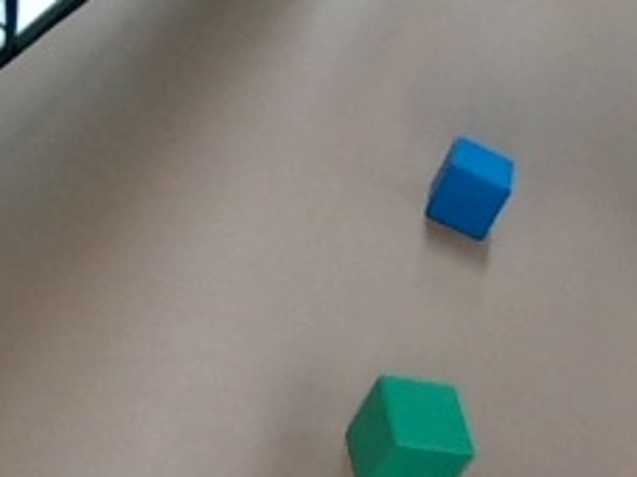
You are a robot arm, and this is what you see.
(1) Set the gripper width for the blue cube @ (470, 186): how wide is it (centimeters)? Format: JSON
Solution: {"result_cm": 5.2}
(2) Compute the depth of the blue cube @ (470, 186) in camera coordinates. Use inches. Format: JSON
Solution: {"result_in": 31.9}
